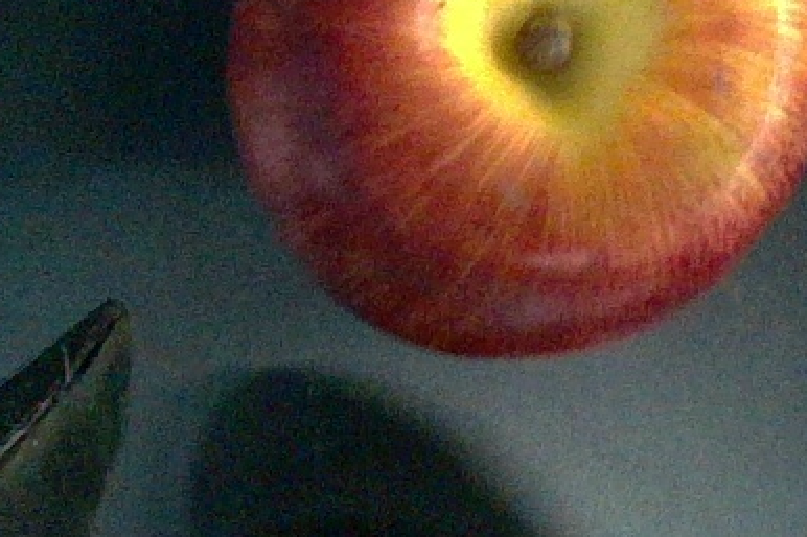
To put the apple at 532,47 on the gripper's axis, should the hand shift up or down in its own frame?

up

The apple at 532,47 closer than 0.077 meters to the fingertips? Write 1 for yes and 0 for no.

1

